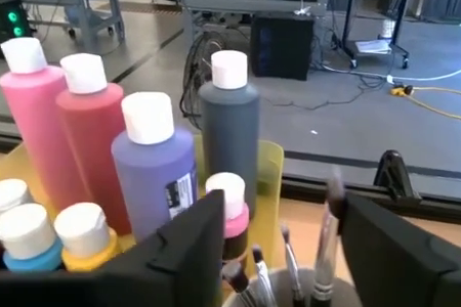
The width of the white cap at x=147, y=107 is 26 mm.
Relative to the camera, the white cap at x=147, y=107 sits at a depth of 187 mm.
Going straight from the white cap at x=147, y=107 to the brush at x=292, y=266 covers 115 mm.
